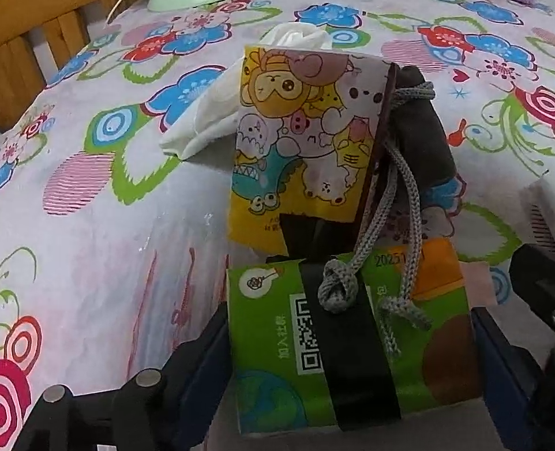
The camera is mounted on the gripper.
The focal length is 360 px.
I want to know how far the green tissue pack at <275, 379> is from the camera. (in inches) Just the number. 4
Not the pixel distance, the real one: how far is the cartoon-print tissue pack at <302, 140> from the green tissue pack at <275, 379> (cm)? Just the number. 7
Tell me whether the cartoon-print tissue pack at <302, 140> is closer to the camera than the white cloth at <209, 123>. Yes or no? yes
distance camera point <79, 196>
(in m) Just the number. 0.19
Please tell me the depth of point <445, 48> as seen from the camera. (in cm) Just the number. 26
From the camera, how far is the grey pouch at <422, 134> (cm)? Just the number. 12
